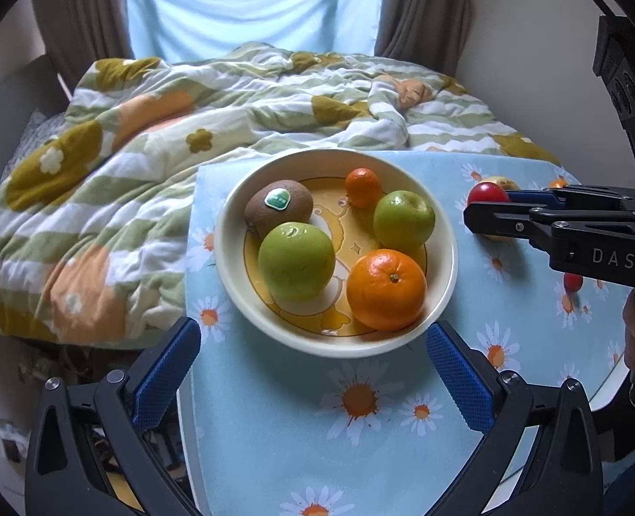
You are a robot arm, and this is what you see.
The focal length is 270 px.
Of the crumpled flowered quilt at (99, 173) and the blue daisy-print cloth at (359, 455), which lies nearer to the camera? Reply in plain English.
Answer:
The blue daisy-print cloth sits closer.
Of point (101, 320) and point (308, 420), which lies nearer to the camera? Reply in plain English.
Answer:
Point (308, 420) sits closer.
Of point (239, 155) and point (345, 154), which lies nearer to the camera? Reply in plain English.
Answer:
Point (345, 154) sits closer.
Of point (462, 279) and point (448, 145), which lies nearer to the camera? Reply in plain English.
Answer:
Point (462, 279) sits closer.
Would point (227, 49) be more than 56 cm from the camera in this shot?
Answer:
Yep
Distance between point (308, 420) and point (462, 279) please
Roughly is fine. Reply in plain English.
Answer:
About 18 cm apart.
